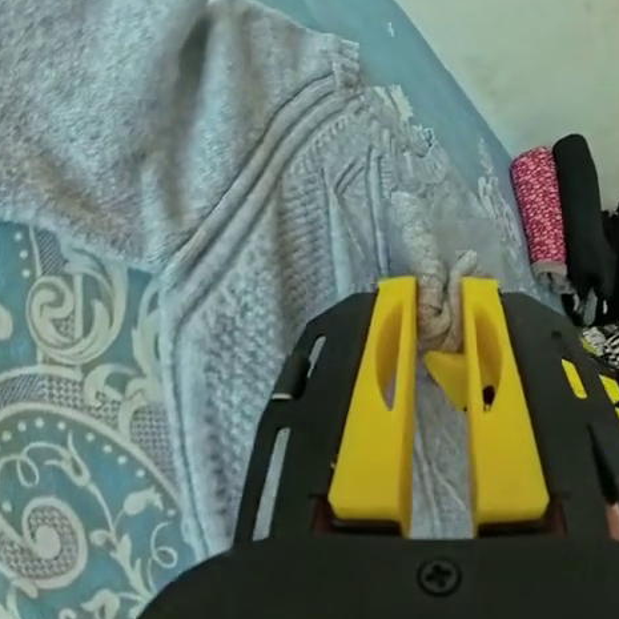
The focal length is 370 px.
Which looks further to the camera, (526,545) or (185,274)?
(185,274)

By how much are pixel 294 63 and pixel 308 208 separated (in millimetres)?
147

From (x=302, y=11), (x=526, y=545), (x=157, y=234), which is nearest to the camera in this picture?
(x=526, y=545)

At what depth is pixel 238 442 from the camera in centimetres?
19.2

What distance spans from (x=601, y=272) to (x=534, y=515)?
1.029 m

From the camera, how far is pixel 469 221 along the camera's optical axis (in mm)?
545

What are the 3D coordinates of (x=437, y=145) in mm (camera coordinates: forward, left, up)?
(529, -188, 260)

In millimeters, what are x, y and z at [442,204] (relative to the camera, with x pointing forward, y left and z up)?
(486, -180, 149)

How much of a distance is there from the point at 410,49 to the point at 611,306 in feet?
3.732

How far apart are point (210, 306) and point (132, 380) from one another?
5.6cm

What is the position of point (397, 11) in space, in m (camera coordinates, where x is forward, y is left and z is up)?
(0.596, -0.128, 0.595)

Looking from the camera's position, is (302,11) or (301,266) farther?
(302,11)

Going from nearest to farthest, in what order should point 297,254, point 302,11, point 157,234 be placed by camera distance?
point 157,234
point 297,254
point 302,11

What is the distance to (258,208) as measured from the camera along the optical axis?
0.242 m

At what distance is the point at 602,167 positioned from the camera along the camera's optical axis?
112.9 cm

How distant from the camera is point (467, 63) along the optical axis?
2.544ft

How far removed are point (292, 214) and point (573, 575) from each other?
0.266 m

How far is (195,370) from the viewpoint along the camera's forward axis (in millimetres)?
191

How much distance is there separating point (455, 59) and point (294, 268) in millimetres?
862

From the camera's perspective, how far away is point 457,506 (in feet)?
1.043

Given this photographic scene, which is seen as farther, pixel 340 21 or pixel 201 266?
pixel 340 21

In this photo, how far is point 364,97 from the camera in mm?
407

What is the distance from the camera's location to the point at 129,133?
0.612ft
